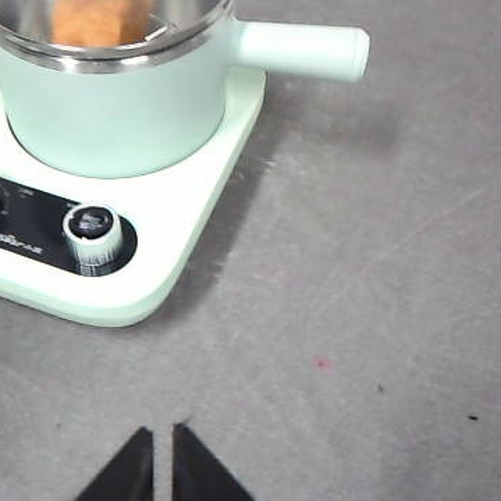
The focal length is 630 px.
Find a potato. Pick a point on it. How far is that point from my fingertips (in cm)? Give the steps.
Where the fingertips would meet: pixel (165, 447), depth ≈ 12.3 cm
Potato: pixel (100, 4), depth ≈ 37.3 cm
Forward = object depth − fingertip depth = 37.3 − 12.3 = 25.0 cm
Right of the fingertips ≈ -3.6 cm
Down from the fingertips ≈ -20.3 cm
Distance = √(forward² + right² + down²) = √(25.0² + (-3.6)² + (-20.3)²) = 32.4 cm
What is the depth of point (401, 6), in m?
0.60
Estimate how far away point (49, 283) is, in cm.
36.3
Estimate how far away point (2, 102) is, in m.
0.45
